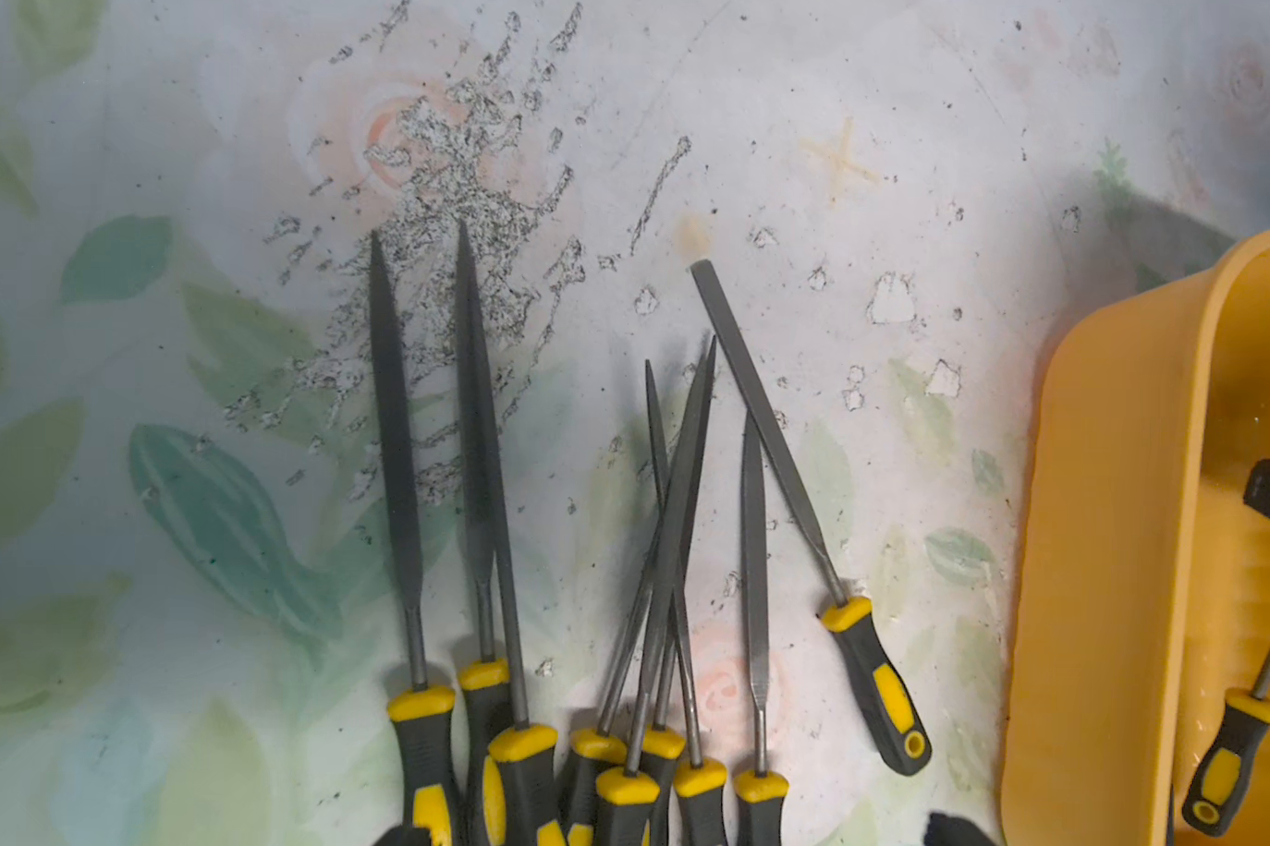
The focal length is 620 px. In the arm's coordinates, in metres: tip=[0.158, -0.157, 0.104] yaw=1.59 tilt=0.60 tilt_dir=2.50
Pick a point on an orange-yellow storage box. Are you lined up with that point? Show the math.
Orange-yellow storage box: at (1086, 604)
Spot straight below the gripper: (556, 647)
Error right in the picture ≈ 0.170 m
Error up in the picture ≈ 0.006 m
Picture right, in the arm's axes = (cos(yaw), sin(yaw)) = (cos(1.59), sin(1.59)) = (-0.019, 1.000)
Picture up, in the arm's axes = (-sin(yaw), cos(yaw)) = (-1.000, -0.019)
Move = error right × picture right + error up × picture up = 0.170 × (-0.019, 1.000) + 0.006 × (-1.000, -0.019) = (-0.009, 0.170) m
New position = tip + move = (0.158, -0.157) + (-0.009, 0.170) = (0.149, 0.013) m
Length of the move = √((-0.009)² + 0.170²) = 0.170 m
Lined up (within 0.02 m)? 0.170 ≥ 0.02, so no
